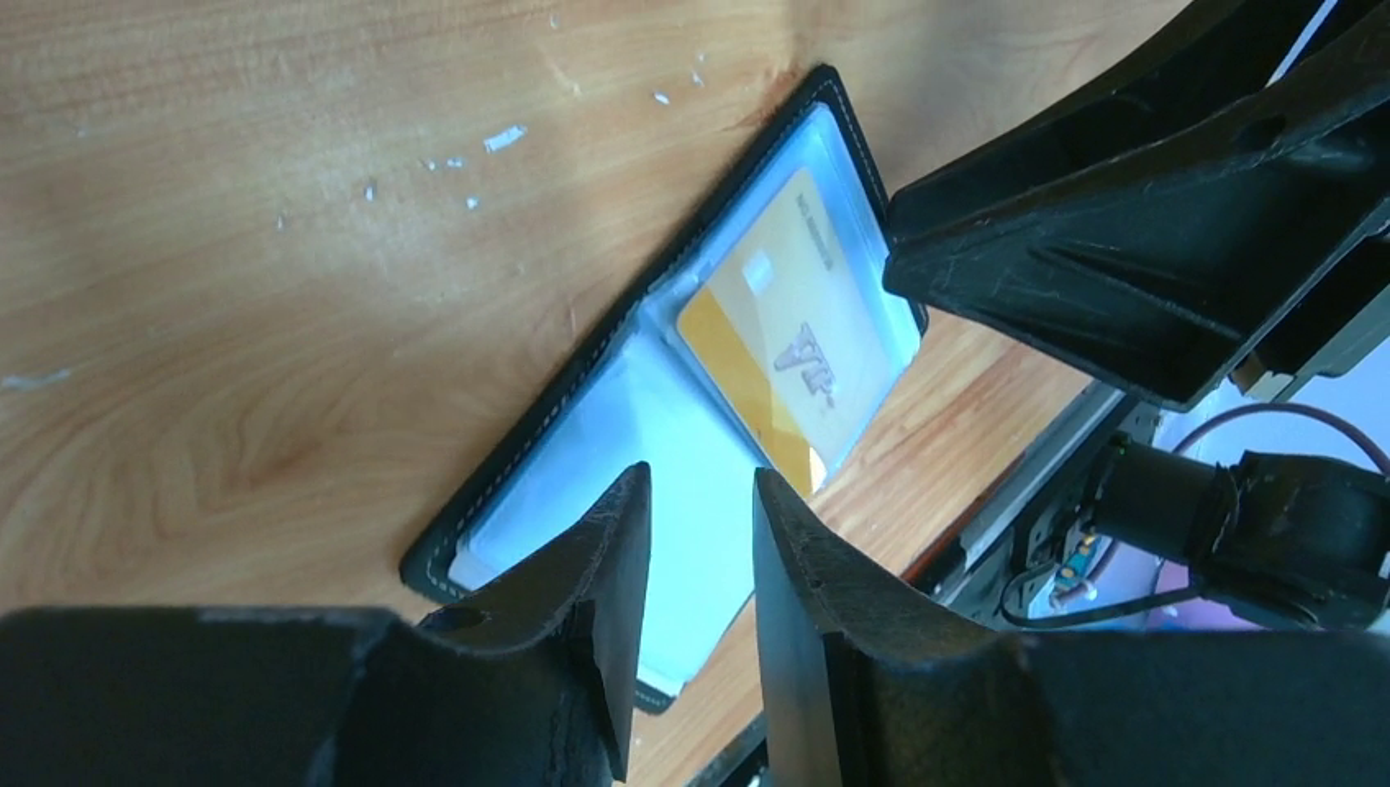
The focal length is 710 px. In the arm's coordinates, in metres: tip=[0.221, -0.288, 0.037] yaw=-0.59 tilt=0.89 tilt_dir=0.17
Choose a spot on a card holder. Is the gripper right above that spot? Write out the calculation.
Card holder: at (630, 364)
Spot straight below the gripper: (634, 450)
Error right in the picture ≈ -0.001 m
Error up in the picture ≈ 0.021 m
Picture right, in the arm's axes = (cos(yaw), sin(yaw)) = (cos(-0.59), sin(-0.59)) = (0.831, -0.556)
Picture up, in the arm's axes = (-sin(yaw), cos(yaw)) = (0.556, 0.831)
Move = error right * picture right + error up * picture up = -0.001 * (0.831, -0.556) + 0.021 * (0.556, 0.831) = (0.011, 0.018) m
Target = tip + move = (0.221, -0.288) + (0.011, 0.018) = (0.232, -0.270) m
Distance to move = sqrt(0.011^2 + 0.018^2) = 0.021 m
Lined up (within 0.02 m)? 0.021 >= 0.02, so no
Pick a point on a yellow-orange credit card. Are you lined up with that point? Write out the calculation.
Yellow-orange credit card: at (774, 323)
Spot straight below the gripper: (634, 450)
Error right in the picture ≈ 0.042 m
Error up in the picture ≈ 0.025 m
Picture right, in the arm's axes = (cos(yaw), sin(yaw)) = (cos(-0.59), sin(-0.59)) = (0.831, -0.556)
Picture up, in the arm's axes = (-sin(yaw), cos(yaw)) = (0.556, 0.831)
Move = error right * picture right + error up * picture up = 0.042 * (0.831, -0.556) + 0.025 * (0.556, 0.831) = (0.049, -0.003) m
Target = tip + move = (0.221, -0.288) + (0.049, -0.003) = (0.270, -0.291) m
Distance to move = sqrt(0.049^2 + (-0.003)^2) = 0.049 m
Lined up (within 0.02 m)? 0.049 >= 0.02, so no
